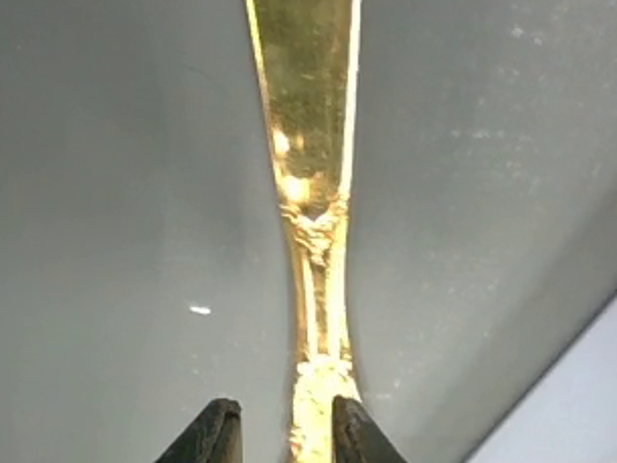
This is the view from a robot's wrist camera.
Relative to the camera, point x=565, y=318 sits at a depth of 18.4 cm.
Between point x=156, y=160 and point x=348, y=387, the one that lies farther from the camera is point x=348, y=387.
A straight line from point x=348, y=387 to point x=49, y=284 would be 7.5 cm long.
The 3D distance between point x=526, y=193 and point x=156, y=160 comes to 7.4 cm.
